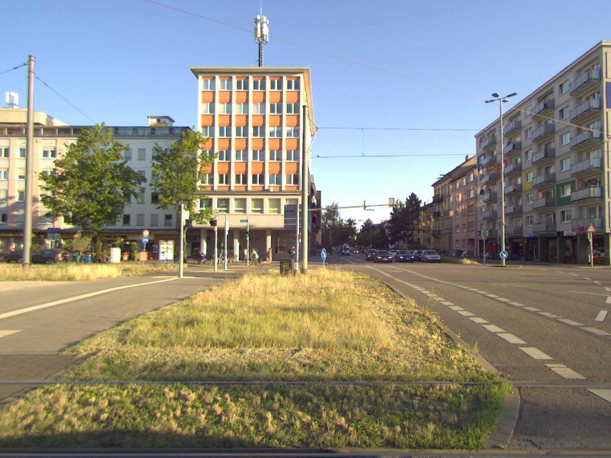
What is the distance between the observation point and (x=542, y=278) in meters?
15.3

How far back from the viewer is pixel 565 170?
40.6 m

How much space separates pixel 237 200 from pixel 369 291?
3740 cm

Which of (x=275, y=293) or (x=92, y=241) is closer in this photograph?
(x=275, y=293)

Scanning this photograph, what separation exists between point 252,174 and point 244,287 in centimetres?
3931

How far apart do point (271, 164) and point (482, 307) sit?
3970 centimetres

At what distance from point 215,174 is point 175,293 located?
1483 inches

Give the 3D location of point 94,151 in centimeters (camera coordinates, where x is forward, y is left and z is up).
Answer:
(4322, 2358, 836)

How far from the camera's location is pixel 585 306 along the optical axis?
8.22 metres

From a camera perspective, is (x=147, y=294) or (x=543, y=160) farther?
(x=543, y=160)

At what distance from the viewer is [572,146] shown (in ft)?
128

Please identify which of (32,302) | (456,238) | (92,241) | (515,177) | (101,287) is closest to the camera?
(32,302)

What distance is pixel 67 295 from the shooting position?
9958 millimetres

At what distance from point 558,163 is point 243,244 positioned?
1573 inches

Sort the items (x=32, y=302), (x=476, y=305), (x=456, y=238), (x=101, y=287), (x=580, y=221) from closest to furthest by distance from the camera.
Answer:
(x=476, y=305)
(x=32, y=302)
(x=101, y=287)
(x=580, y=221)
(x=456, y=238)

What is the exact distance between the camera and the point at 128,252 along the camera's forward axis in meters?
49.2

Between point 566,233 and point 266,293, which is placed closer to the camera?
point 266,293

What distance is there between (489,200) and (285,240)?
34.6 m

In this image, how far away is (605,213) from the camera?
3501cm

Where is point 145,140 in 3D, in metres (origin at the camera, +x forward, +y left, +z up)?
(53.41, 22.24, 11.88)

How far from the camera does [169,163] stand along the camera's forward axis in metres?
44.5

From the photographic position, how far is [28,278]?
14368 millimetres

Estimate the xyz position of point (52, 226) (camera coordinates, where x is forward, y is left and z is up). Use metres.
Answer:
(43.61, 28.47, 0.32)
